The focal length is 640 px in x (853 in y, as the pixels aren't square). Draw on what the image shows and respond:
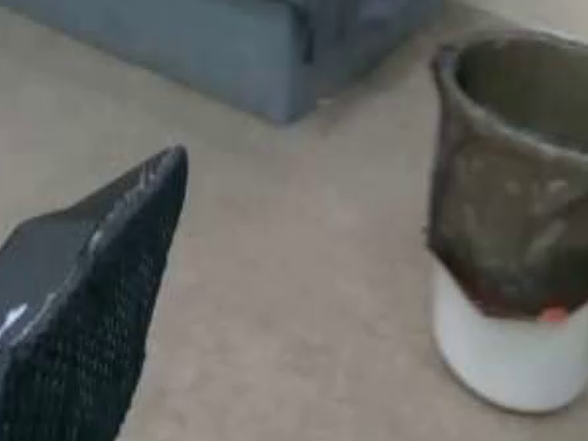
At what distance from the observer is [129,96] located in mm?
1081

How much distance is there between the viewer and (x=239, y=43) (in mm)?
1036

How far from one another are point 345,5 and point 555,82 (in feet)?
1.360

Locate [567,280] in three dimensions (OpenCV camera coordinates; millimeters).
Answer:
(251, 42, 567)

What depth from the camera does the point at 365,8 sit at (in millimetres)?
1080

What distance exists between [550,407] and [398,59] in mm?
758

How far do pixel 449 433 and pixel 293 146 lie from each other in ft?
1.586

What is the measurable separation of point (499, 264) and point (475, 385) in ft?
0.382

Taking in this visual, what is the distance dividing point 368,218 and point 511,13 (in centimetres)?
82.8

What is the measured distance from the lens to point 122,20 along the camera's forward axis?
3.793ft

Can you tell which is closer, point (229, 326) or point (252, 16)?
point (229, 326)

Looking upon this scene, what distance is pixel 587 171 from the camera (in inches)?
20.27

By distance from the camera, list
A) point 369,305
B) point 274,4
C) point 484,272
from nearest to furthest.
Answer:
point 484,272 → point 369,305 → point 274,4

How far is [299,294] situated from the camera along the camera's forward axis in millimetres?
753

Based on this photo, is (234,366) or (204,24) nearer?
(234,366)

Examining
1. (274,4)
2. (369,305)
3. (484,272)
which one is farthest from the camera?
(274,4)

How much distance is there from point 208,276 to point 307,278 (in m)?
0.115

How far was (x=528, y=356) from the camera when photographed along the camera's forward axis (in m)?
0.603

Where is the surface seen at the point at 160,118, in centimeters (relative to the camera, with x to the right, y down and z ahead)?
(-20.3, -12.0, 103.0)

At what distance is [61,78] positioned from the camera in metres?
1.108

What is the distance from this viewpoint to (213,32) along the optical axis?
1.058 metres

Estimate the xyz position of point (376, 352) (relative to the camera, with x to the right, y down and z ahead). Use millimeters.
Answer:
(89, 106, 690)
